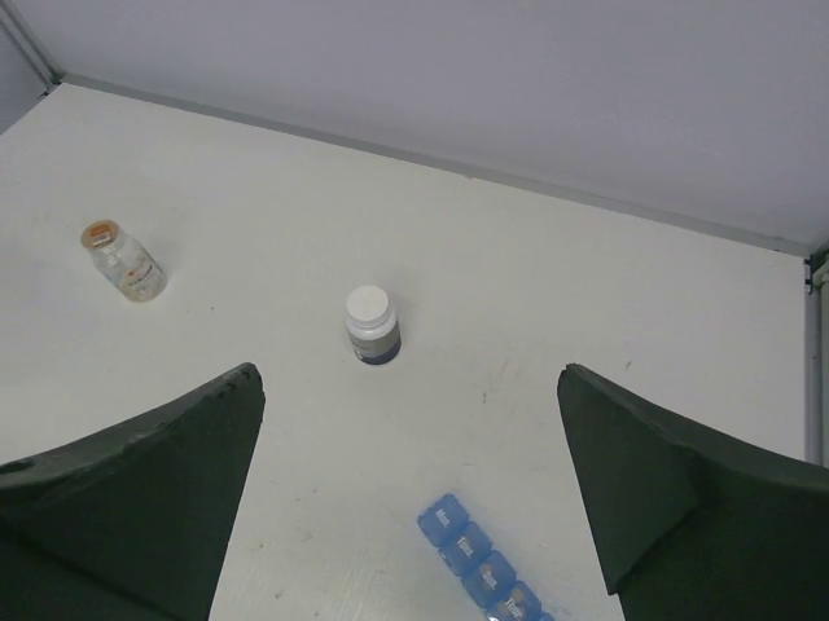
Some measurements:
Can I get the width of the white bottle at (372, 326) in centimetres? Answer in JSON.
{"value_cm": 4.6}
